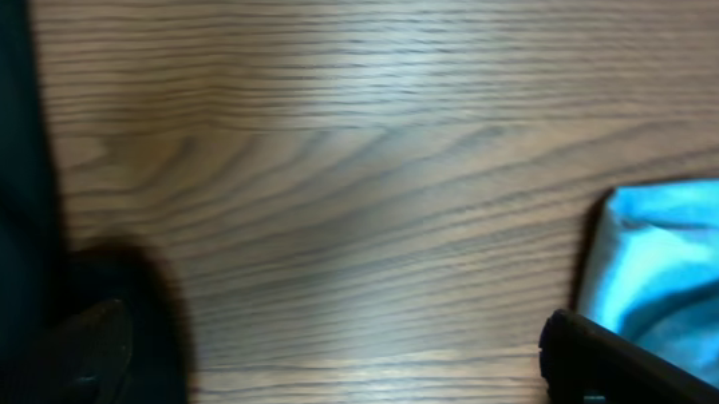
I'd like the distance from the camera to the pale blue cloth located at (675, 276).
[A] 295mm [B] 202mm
[B] 202mm

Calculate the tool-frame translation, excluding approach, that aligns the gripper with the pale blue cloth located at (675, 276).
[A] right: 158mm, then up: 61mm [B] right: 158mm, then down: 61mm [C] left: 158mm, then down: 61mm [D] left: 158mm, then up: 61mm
[B] right: 158mm, then down: 61mm

